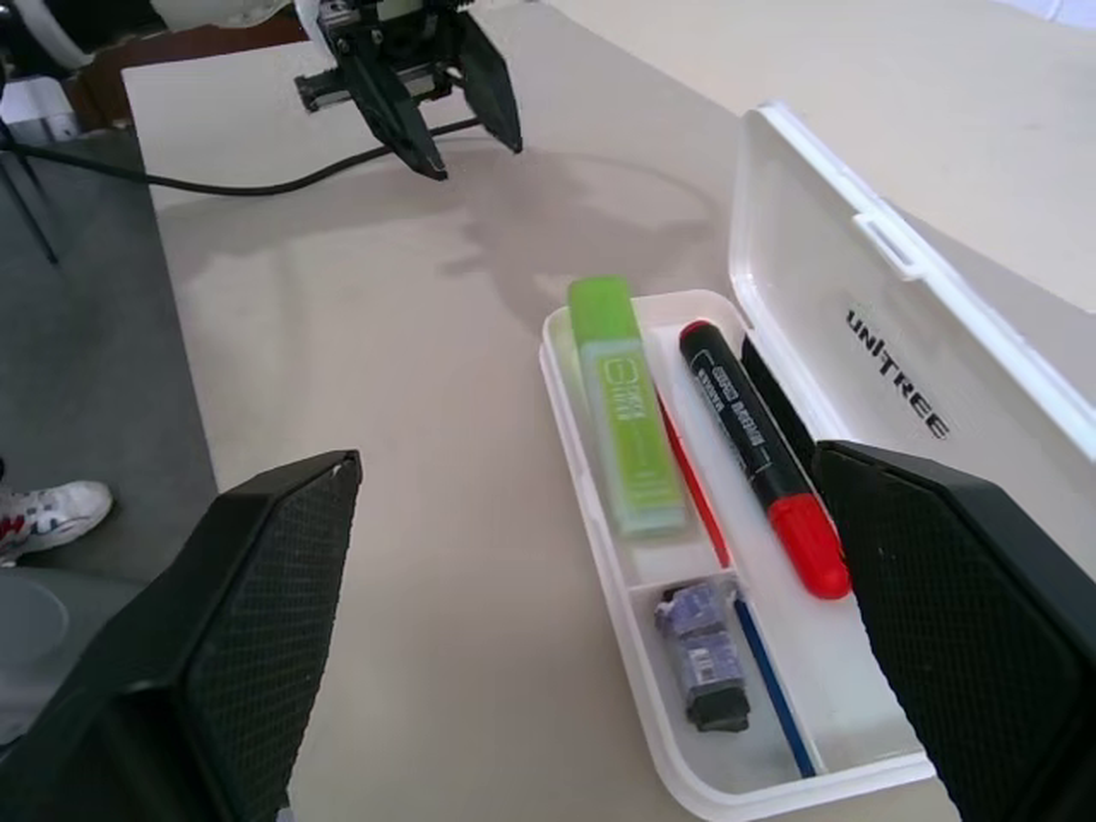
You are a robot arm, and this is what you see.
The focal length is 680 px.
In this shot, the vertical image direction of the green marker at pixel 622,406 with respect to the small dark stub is up.
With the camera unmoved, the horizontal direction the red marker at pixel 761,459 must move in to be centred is left.
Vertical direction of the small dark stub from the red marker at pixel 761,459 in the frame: down
